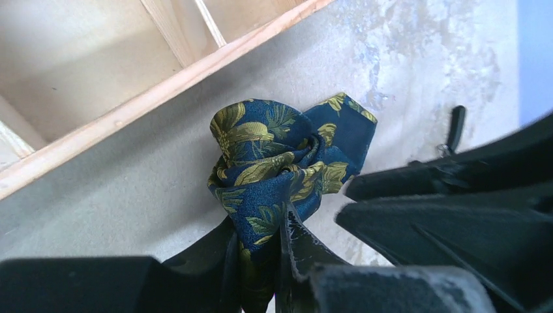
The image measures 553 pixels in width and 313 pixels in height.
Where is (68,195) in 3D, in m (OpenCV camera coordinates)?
(-0.101, 0.017, 0.132)

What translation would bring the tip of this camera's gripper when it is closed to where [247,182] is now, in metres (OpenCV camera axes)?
(-0.005, -0.016, -0.041)

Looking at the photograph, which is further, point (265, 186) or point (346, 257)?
point (346, 257)

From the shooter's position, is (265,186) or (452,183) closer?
(265,186)

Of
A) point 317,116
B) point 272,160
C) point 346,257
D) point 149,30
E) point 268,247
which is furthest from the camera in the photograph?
point 346,257

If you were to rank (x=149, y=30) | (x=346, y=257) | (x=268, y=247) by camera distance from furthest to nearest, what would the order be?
(x=346, y=257) → (x=149, y=30) → (x=268, y=247)

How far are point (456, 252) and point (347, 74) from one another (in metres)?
0.155

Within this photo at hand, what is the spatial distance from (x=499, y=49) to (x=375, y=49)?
0.273 metres

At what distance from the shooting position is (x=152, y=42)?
0.145 metres

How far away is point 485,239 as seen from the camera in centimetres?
11.1

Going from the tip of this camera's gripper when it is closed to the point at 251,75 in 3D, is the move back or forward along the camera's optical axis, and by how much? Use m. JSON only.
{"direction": "forward", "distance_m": 0.031}

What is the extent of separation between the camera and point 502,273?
0.373ft

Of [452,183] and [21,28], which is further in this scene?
[452,183]

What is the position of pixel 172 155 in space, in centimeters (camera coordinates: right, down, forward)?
(-6.1, -0.2, 15.7)

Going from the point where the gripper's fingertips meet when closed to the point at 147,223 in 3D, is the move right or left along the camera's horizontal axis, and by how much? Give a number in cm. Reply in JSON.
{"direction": "left", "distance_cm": 6.6}

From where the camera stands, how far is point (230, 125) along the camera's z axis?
119 millimetres

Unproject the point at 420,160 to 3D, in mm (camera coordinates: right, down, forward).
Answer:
(153, 1, 305)

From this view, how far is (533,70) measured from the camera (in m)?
0.447

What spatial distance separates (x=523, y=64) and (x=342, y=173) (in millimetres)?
449

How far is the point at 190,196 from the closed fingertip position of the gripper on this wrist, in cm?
4.9

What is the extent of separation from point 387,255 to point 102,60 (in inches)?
6.56

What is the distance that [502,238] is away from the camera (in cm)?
10.8

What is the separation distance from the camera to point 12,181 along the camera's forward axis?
8.0 cm

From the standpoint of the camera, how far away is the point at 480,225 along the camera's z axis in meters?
0.109

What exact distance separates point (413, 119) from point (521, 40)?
30.9 cm

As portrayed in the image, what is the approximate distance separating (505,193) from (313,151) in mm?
79

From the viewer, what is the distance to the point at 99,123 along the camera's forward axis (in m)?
0.091
